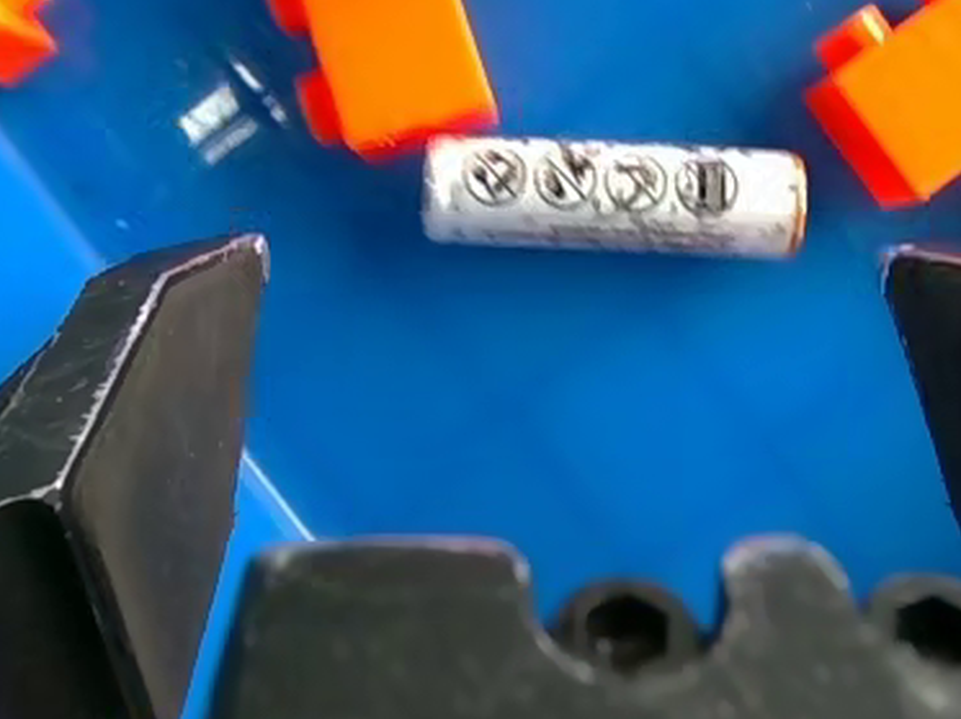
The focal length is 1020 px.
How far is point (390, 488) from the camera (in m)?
0.159
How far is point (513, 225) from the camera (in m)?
0.146
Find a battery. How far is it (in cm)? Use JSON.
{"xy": [614, 199], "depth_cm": 14.5}
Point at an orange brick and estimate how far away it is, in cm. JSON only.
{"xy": [377, 14], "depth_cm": 14.7}
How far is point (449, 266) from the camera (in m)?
0.161
